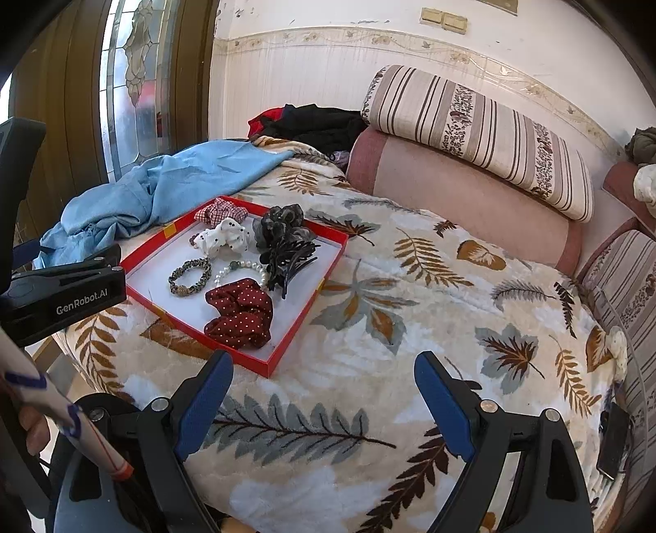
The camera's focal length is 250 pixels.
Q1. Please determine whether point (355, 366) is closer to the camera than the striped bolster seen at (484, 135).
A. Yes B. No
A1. A

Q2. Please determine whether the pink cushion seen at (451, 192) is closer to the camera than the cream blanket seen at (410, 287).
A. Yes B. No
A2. B

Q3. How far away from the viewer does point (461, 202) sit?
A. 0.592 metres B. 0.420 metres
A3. A

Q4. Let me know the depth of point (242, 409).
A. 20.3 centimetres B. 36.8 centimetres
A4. A

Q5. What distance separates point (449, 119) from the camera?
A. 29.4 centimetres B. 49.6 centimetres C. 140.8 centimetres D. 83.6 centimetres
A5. B

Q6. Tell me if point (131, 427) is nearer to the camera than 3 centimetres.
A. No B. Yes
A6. A

